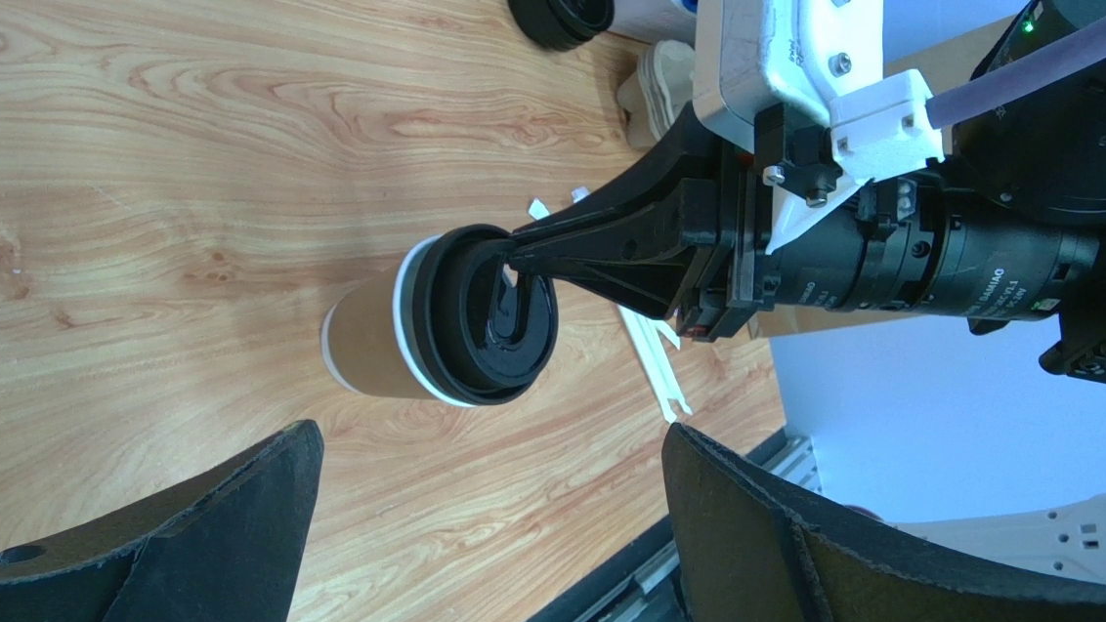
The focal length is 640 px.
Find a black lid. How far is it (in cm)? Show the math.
Location: (483, 318)
Endpoints: (485, 225), (485, 403)
Size in pixels = 403 − 225 = 178 px
True size ≈ 8.6 cm
Distance = focal length × true size ÷ size in pixels = 640 × 8.6 ÷ 178 = 30.9 cm
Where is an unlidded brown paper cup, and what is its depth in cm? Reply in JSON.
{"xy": [370, 352], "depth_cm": 32.5}
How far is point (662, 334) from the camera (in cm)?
63.8
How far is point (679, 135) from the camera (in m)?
0.219
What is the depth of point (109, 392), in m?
0.290
